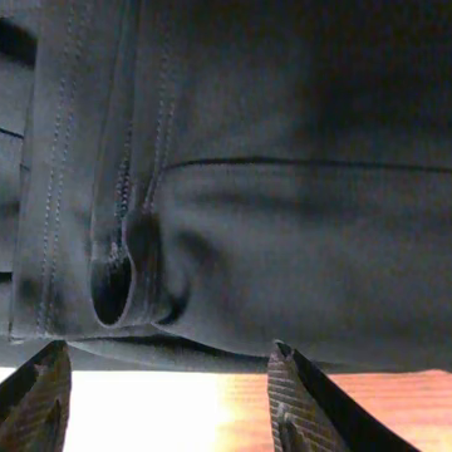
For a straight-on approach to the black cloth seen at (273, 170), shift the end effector 32 millimeters right and 34 millimeters up.
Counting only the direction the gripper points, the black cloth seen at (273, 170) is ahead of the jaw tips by 51 millimeters.
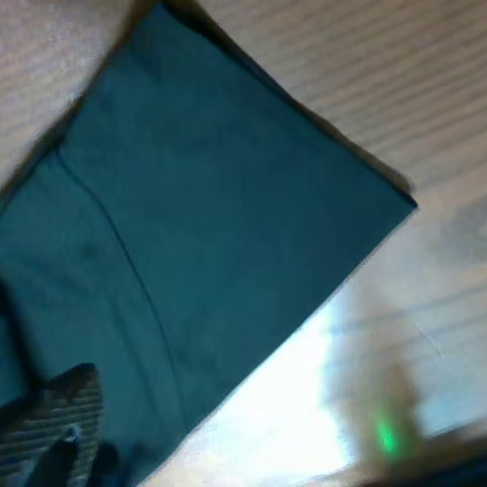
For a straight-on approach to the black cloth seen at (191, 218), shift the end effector 46 millimeters left and 4 millimeters up.
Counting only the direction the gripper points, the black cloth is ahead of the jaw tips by 97 millimeters.
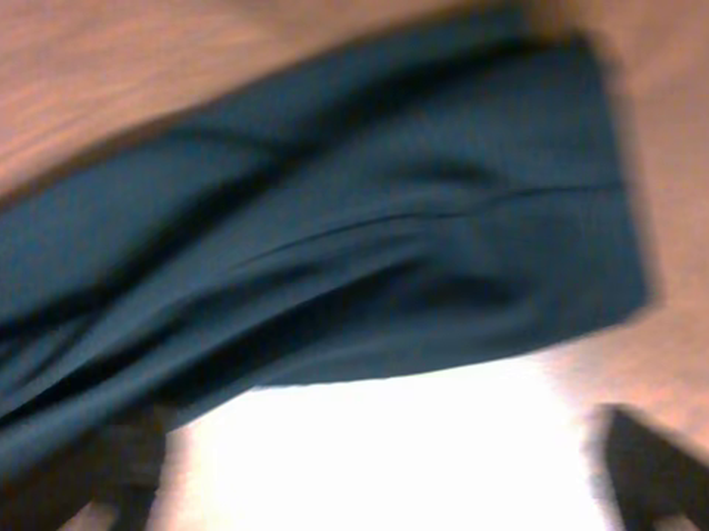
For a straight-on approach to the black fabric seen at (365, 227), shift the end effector 9 millimeters left and 0 millimeters up.
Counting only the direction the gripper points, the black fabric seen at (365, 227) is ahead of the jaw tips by 120 millimeters.
